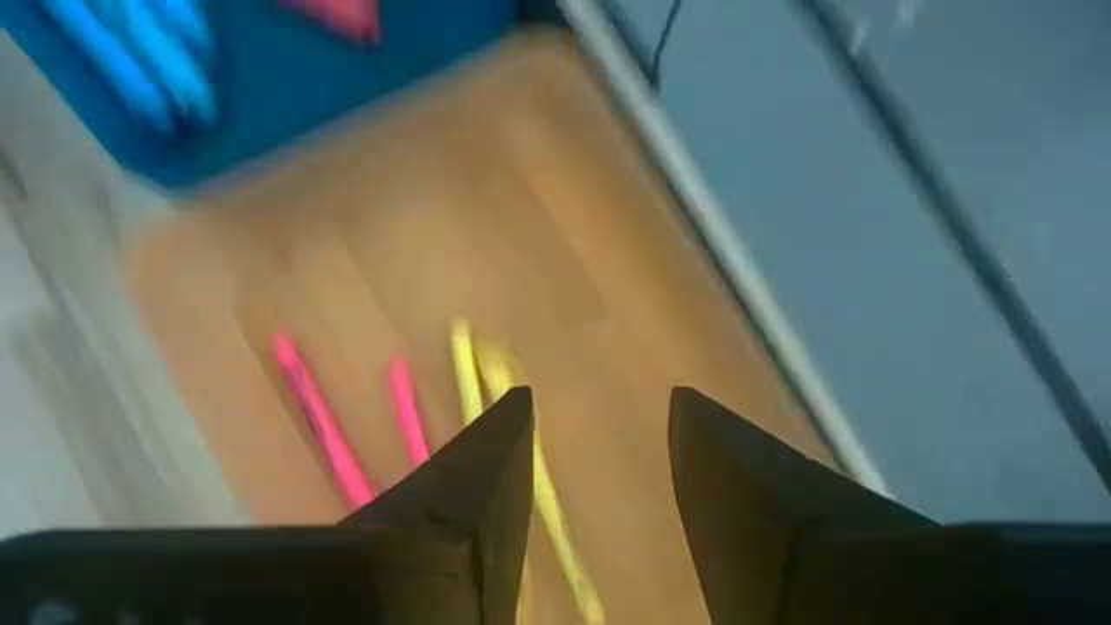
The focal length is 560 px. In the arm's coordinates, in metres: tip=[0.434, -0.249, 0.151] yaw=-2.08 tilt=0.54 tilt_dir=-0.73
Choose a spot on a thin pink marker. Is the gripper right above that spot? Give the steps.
Thin pink marker: at (349, 476)
Where the gripper would land: (527, 412)
Offset right in the image ≈ -0.078 m
Offset up in the image ≈ -0.027 m
Image right, in the arm's axes = (cos(yaw), sin(yaw)) = (cos(-2.08), sin(-2.08)) = (-0.487, -0.873)
Image up, in the arm's axes = (-sin(yaw), cos(yaw)) = (0.873, -0.487)
Move = offset right * image right + offset up * image up = -0.078 * (-0.487, -0.873) + (-0.027) * (0.873, -0.487) = (0.014, 0.081) m
New position = tip + move = (0.434, -0.249) + (0.014, 0.081) = (0.448, -0.168) m
Length of the move = sqrt(0.014^2 + 0.081^2) = 0.082 m
Lined up (within 0.02 m)? 0.082 >= 0.02, so no
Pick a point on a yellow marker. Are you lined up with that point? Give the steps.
Yellow marker: at (495, 363)
Where the gripper would land: (527, 412)
Offset right in the image ≈ -0.015 m
Offset up in the image ≈ 0.023 m
Image right, in the arm's axes = (cos(yaw), sin(yaw)) = (cos(-2.08), sin(-2.08)) = (-0.487, -0.873)
Image up, in the arm's axes = (-sin(yaw), cos(yaw)) = (0.873, -0.487)
Move = offset right * image right + offset up * image up = -0.015 * (-0.487, -0.873) + 0.023 * (0.873, -0.487) = (0.027, 0.002) m
New position = tip + move = (0.434, -0.249) + (0.027, 0.002) = (0.461, -0.247) m
Length of the move = sqrt(0.027^2 + 0.002^2) = 0.027 m
Lined up (within 0.02 m)? 0.027 >= 0.02, so no
